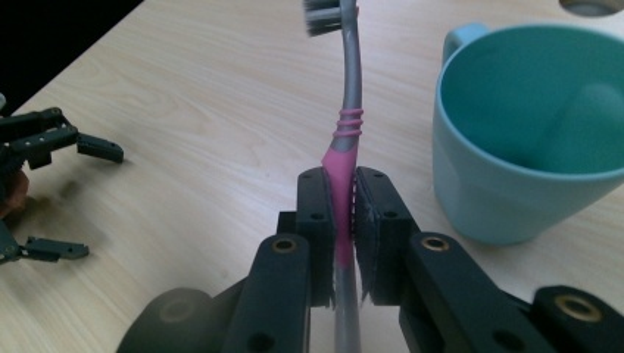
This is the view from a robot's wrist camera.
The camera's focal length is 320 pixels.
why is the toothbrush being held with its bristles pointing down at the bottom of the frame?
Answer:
It isn't; the bristle end is at the top of the frame, with the handle running down through the jaws.
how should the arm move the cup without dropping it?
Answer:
Grip it by the handle or close gently on the rim, and keep it upright while moving.
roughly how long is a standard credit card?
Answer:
About 85.6 mm along its long side.
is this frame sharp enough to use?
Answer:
It's a bit soft and grainy, but the main objects are still easy to make out.
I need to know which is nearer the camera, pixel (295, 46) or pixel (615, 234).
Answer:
It's pixel (615, 234).
